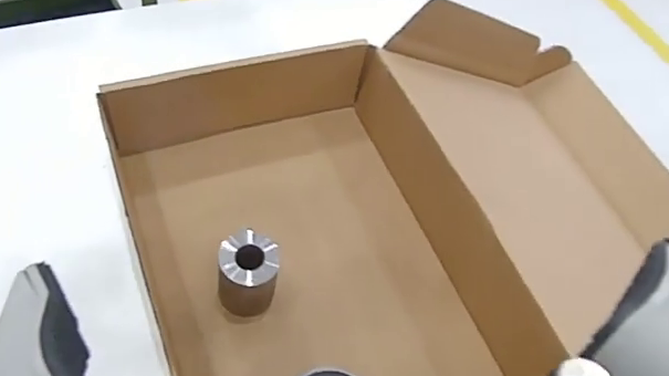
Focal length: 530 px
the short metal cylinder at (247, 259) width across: 0.035 meters
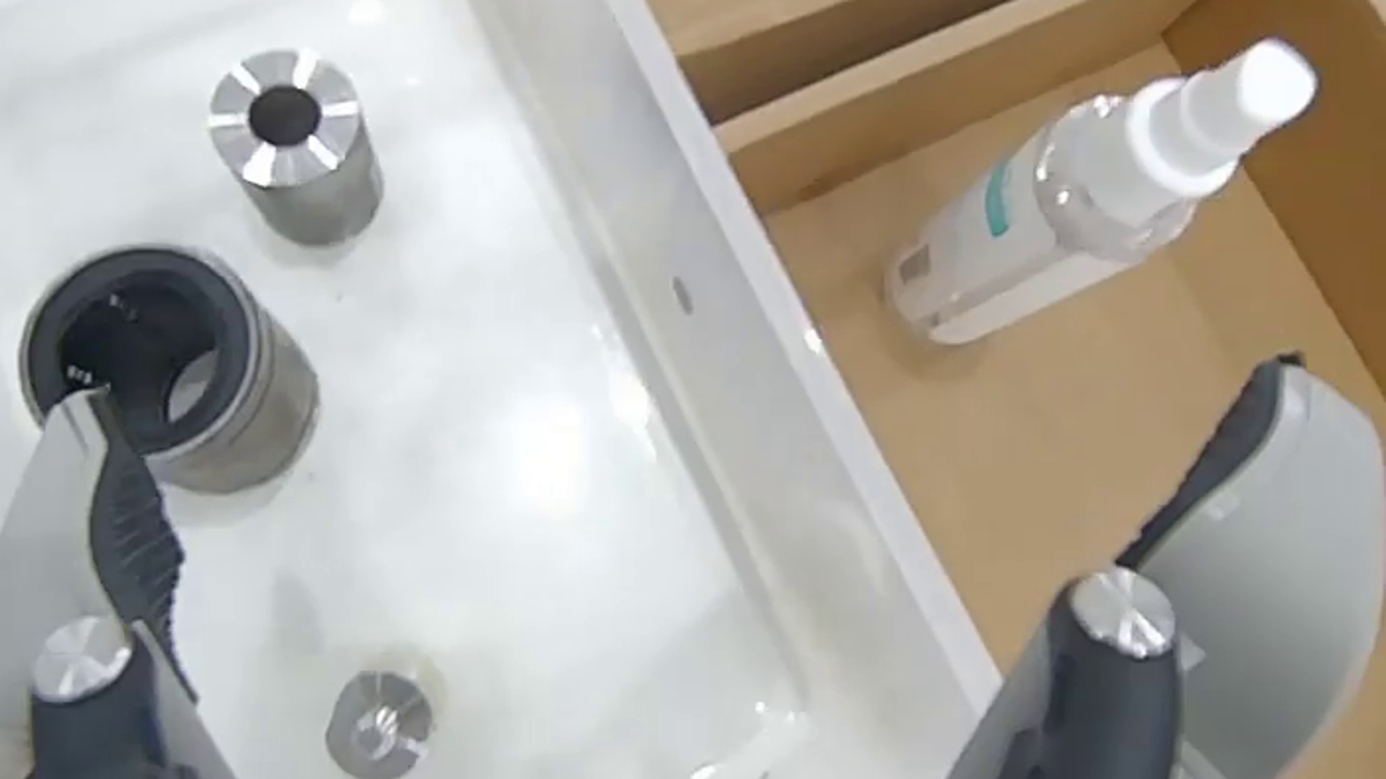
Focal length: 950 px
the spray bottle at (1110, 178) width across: 0.036 meters
